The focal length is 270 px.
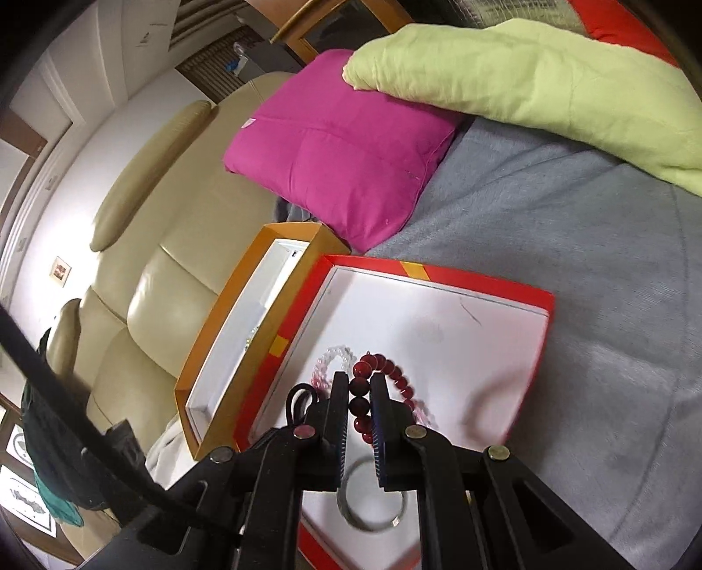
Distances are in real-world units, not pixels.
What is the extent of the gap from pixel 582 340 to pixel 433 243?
0.567ft

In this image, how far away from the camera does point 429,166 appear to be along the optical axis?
1.027ft

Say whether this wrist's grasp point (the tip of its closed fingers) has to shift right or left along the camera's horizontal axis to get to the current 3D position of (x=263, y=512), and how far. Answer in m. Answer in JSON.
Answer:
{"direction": "left", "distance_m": 0.021}

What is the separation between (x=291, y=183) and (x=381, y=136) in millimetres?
142

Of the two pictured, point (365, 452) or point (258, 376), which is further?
point (258, 376)

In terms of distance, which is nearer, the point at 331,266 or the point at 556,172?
the point at 556,172

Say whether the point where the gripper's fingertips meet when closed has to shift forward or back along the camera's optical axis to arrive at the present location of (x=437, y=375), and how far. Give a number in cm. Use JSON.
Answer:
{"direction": "forward", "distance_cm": 6.4}

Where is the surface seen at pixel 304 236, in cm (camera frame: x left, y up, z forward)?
(7.4, 10.4, 37.5)

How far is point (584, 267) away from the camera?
0.508 feet

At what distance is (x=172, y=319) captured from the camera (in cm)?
46.2

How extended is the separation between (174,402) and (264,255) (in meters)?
0.419

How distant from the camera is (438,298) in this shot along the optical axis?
22.4 centimetres

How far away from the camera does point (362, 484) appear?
0.183 meters

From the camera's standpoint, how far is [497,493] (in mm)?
48

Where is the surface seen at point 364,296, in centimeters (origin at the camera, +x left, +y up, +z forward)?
(-1.0, 1.2, 28.6)

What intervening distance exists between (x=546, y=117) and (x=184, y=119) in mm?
772

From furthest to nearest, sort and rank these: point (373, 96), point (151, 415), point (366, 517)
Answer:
point (151, 415), point (373, 96), point (366, 517)

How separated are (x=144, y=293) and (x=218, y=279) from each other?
0.201 metres

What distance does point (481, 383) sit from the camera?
0.169 m

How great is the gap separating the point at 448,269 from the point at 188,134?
0.718m

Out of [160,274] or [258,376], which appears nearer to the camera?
[258,376]

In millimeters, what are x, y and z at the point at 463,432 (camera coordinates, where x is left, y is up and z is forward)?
(-73, -85, 159)

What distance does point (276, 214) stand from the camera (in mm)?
475

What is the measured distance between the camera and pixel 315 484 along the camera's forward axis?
6.5 centimetres

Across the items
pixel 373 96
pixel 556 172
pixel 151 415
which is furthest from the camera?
pixel 151 415

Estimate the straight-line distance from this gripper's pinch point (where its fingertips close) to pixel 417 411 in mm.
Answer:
85

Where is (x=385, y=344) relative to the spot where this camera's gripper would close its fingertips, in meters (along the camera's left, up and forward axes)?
(-0.026, 0.004, 0.109)
